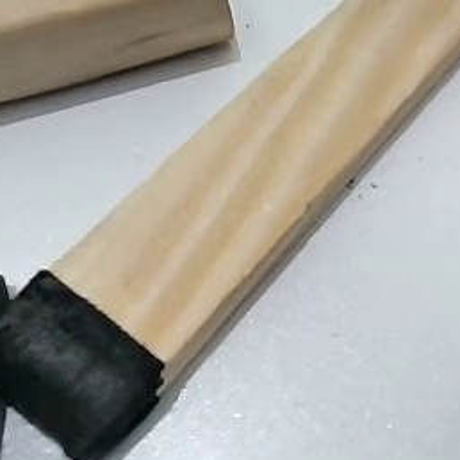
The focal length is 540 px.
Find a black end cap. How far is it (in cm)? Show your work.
Pixel: (56, 357)
Opposite edges: (4, 314), (134, 425)
Apparent size = √((134 - 4)² + (425 - 314)²) = 171 px
Actual size ≈ 2.6 cm
Distance from the camera = focal length × actual size / apparent size = 540 × 2.6 / 171 = 8.2 cm
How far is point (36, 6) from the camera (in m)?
0.101
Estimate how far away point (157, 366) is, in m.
0.084
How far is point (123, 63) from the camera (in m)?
0.114
